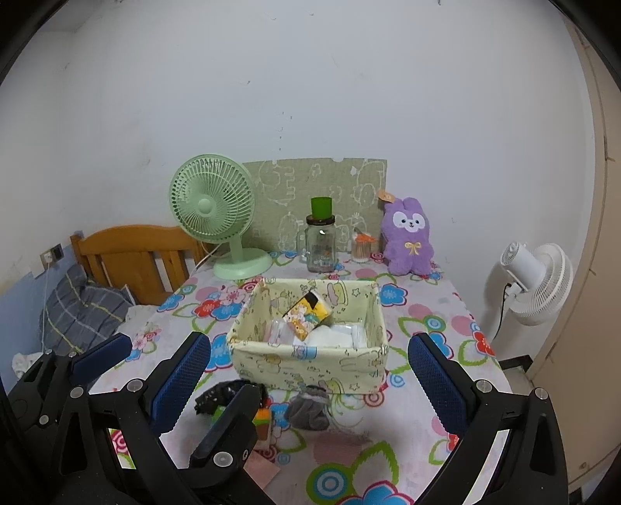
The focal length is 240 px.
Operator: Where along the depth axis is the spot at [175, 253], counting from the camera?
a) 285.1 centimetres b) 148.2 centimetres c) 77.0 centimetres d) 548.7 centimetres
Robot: c
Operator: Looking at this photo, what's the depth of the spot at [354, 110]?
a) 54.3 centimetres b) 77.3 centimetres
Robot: a
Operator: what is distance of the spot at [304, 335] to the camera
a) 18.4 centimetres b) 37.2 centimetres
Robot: b
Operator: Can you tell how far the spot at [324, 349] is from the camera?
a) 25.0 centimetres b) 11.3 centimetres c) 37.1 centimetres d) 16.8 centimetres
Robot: a
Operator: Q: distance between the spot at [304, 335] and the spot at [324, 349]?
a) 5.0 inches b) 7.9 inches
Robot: a
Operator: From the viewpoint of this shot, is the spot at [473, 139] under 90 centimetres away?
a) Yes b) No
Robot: a
